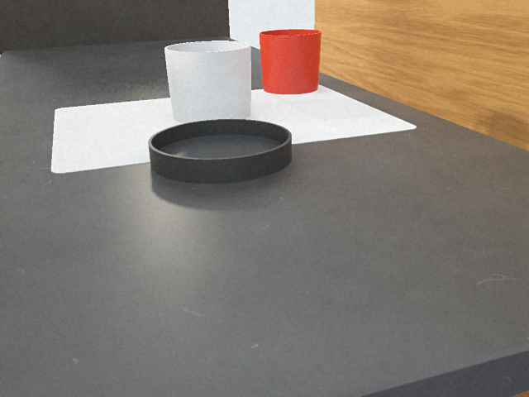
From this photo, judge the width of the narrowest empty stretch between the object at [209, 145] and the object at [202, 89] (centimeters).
5.8

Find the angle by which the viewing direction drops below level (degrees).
22

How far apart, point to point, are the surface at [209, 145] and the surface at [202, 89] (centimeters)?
10.3

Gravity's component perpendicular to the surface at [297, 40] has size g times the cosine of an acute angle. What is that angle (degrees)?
88

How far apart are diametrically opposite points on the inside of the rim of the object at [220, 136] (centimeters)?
12.7

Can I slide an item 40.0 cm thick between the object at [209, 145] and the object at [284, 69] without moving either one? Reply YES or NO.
NO

